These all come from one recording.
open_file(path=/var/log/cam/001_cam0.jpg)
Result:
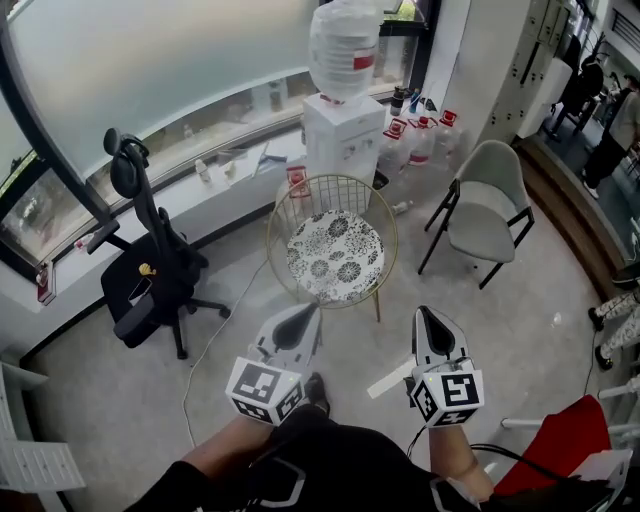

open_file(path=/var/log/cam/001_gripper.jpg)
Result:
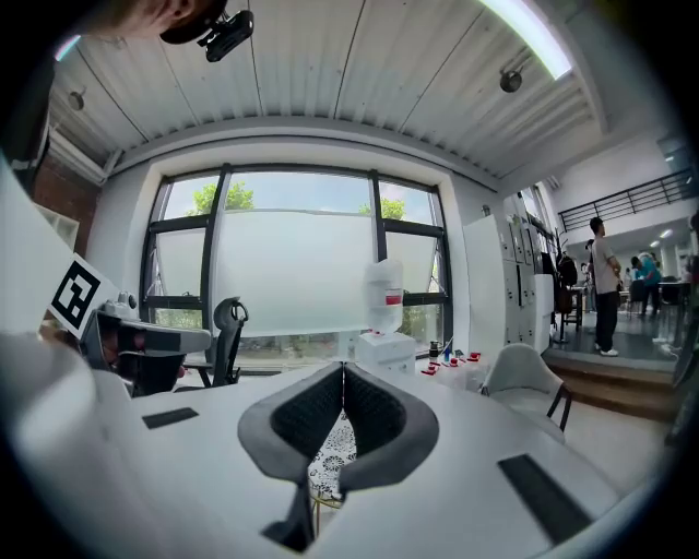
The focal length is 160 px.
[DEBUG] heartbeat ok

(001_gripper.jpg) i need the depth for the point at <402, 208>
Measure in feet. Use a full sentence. From the lens, the point at <402, 208> is about 6.1 feet away.
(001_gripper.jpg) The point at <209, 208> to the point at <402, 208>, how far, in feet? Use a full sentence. Between the point at <209, 208> and the point at <402, 208>, the distance is 7.1 feet.
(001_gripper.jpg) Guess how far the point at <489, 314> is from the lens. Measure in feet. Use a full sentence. Measured from the camera, the point at <489, 314> is 4.2 feet away.
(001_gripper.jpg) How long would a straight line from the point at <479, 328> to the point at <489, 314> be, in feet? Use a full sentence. As the crow flies, the point at <479, 328> to the point at <489, 314> is 0.6 feet.
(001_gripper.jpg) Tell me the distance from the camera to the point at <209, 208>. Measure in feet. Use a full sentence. The camera sees the point at <209, 208> at a depth of 4.3 feet.
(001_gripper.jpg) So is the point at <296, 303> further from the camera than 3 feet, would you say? yes
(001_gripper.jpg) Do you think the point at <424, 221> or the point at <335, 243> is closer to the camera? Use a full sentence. When the point at <424, 221> and the point at <335, 243> are compared by distance to the camera, the closer is the point at <335, 243>.
